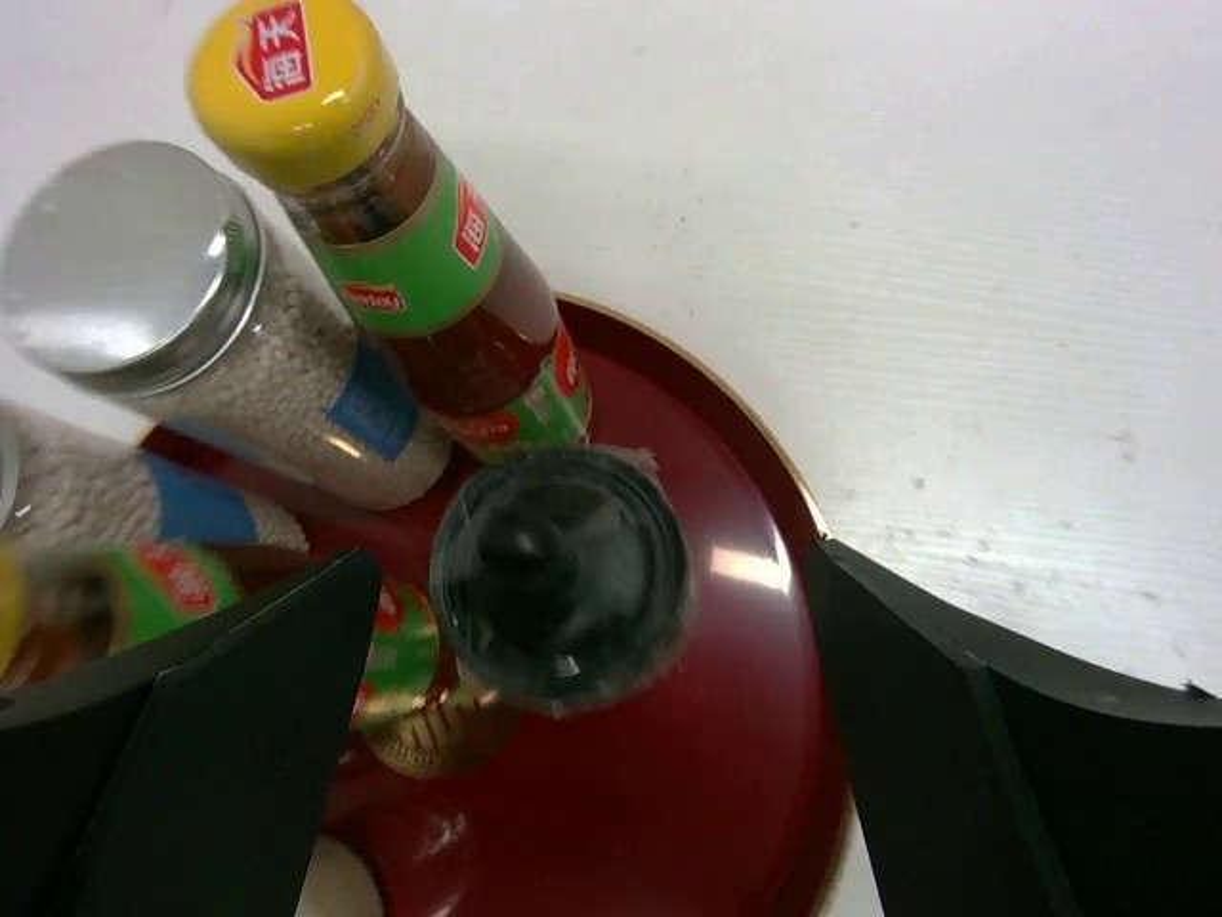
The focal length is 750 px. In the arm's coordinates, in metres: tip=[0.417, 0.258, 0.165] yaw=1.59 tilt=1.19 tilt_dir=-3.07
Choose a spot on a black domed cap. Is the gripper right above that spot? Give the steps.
Black domed cap: at (558, 577)
Going straight down, the gripper lands at: (603, 579)
Gap right in the image ≈ -0.007 m
Gap up in the image ≈ -0.003 m
Image right, in the arm's axes = (cos(yaw), sin(yaw)) = (cos(1.59), sin(1.59)) = (-0.019, 1.000)
Image up, in the arm's axes = (-sin(yaw), cos(yaw)) = (-1.000, -0.019)
Move = gap right * image right + gap up * image up = -0.007 * (-0.019, 1.000) + (-0.003) * (-1.000, -0.019) = (0.003, -0.007) m
Target = tip + move = (0.417, 0.258) + (0.003, -0.007) = (0.420, 0.251) m
Length of the move = sqrt(0.003^2 + (-0.007)^2) = 0.008 m
Lined up (within 0.02 m)? 0.008 < 0.02, so yes
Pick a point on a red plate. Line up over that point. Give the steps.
Red plate: at (694, 797)
Going straight down, the gripper lands at: (603, 579)
Gap right in the image ≈ 0.014 m
Gap up in the image ≈ -0.057 m
Image right, in the arm's axes = (cos(yaw), sin(yaw)) = (cos(1.59), sin(1.59)) = (-0.019, 1.000)
Image up, in the arm's axes = (-sin(yaw), cos(yaw)) = (-1.000, -0.019)
Move = gap right * image right + gap up * image up = 0.014 * (-0.019, 1.000) + (-0.057) * (-1.000, -0.019) = (0.057, 0.015) m
Target = tip + move = (0.417, 0.258) + (0.057, 0.015) = (0.474, 0.273) m
Length of the move = sqrt(0.057^2 + 0.015^2) = 0.059 m
Already lined up (within 0.02 m)? 0.059 >= 0.02, so no
